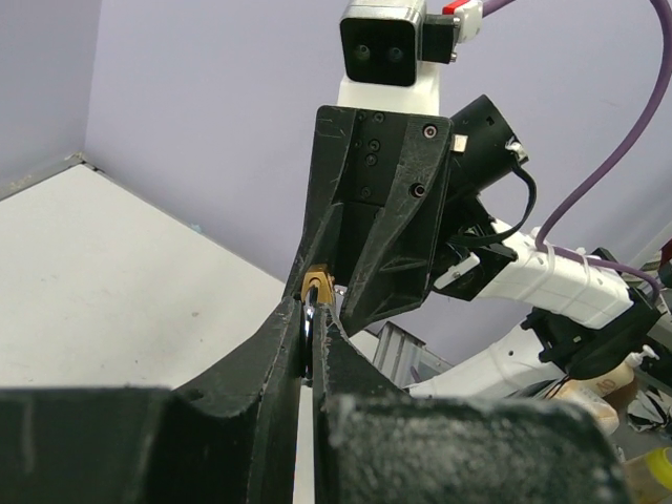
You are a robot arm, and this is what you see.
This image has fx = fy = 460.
> Ranking the spot at (471, 165) and the spot at (36, 118) by distance from the camera, which comes out farther? Answer in a sentence.
Comparing the spot at (471, 165) with the spot at (36, 118), the object at greater depth is the spot at (36, 118).
> Which of the spot at (237, 92) or the spot at (594, 267) is the shorter distance from the camera? Answer in a sentence.
Of the two, the spot at (237, 92) and the spot at (594, 267), the one nearest the camera is the spot at (594, 267).
> Need to know the nearer one: the spot at (494, 28) or the spot at (570, 432). Answer in a sentence.
Measured from the camera, the closer of the spot at (494, 28) and the spot at (570, 432) is the spot at (570, 432).
> Quick check: how far is the spot at (594, 267) from the spot at (494, 28)? Answer in a sentence.
distance from the spot at (594, 267) to the spot at (494, 28) is roughly 403 mm
> Straight-line distance, the spot at (36, 118) to the spot at (471, 165)? Answer in a sentence.
The estimated distance from the spot at (471, 165) to the spot at (36, 118) is 797 mm.
> What is the distance between the camera and the spot at (50, 183)? Tell me briefly.
The scene depth at the spot at (50, 183) is 829 mm.
> How far are the spot at (570, 432) and the spot at (50, 183) from each other? Answer in a sentence.
The 3D distance between the spot at (570, 432) and the spot at (50, 183) comes to 978 mm.
